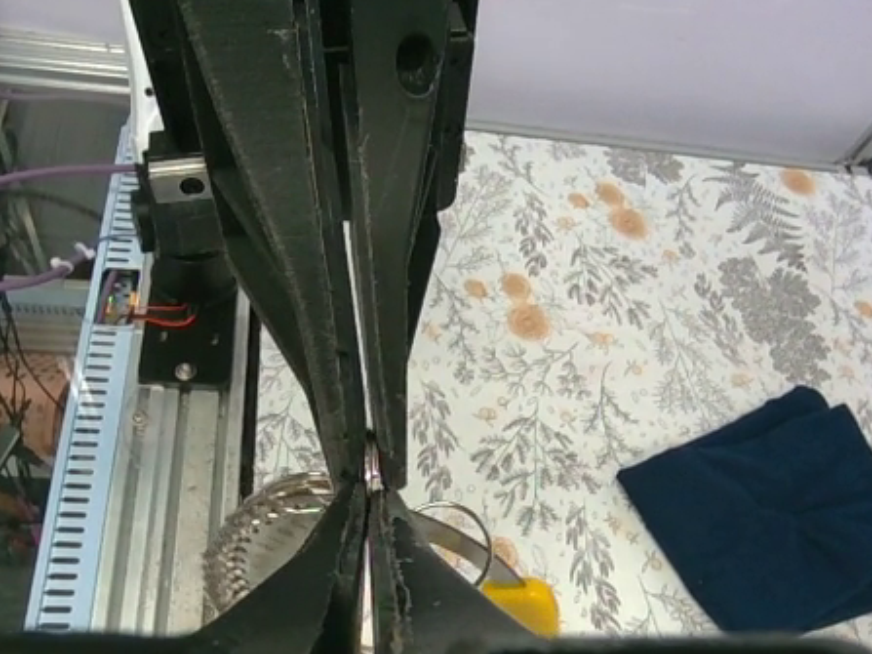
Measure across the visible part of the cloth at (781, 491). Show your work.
Real size ≈ 17.1 cm
Endpoints: (746, 416), (842, 619)
Apparent size = √((842 - 746)² + (619 - 416)²) = 225 px
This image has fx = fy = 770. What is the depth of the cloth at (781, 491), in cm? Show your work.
Depth = focal length × real size / apparent size = 770 × 17.1 / 225 = 58.5 cm
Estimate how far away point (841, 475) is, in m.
0.60
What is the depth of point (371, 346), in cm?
14.6
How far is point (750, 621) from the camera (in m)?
0.53
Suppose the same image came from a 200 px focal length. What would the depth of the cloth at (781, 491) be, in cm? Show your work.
Depth = focal length × real size / apparent size = 200 × 17.1 / 225 = 15.2 cm
